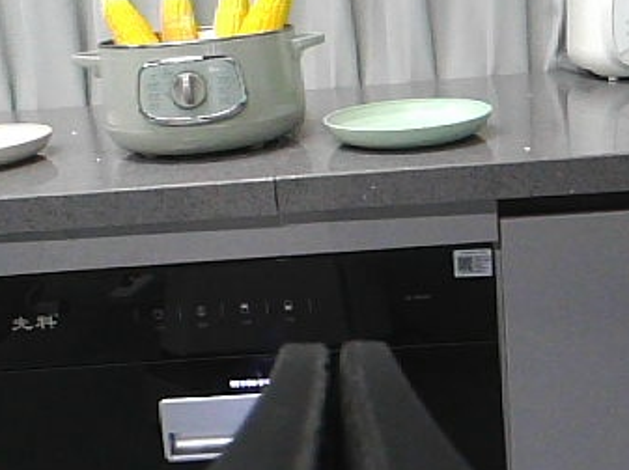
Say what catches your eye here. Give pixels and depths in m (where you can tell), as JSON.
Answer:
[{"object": "pale green electric pot", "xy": [198, 94], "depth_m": 1.021}, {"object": "light green plate", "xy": [407, 122]}]

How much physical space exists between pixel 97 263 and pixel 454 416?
42.6cm

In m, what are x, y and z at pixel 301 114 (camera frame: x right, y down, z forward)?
(-0.016, -0.149, 1.139)

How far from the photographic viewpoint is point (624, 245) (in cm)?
95.8

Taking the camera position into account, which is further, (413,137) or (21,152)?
(21,152)

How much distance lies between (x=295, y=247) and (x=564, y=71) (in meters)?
0.714

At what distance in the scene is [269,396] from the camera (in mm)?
102

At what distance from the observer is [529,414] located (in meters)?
1.028

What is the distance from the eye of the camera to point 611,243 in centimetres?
95.9

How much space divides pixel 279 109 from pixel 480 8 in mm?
595

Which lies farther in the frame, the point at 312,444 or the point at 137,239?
the point at 137,239

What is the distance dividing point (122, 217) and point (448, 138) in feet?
1.187

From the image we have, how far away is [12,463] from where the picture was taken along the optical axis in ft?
3.585

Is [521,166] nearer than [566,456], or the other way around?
[521,166]

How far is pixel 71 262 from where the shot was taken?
101.1 cm

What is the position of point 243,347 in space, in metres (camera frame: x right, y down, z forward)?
(-0.078, 0.124, 1.033)

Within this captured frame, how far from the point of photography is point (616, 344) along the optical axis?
0.994m

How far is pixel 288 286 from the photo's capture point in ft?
3.303
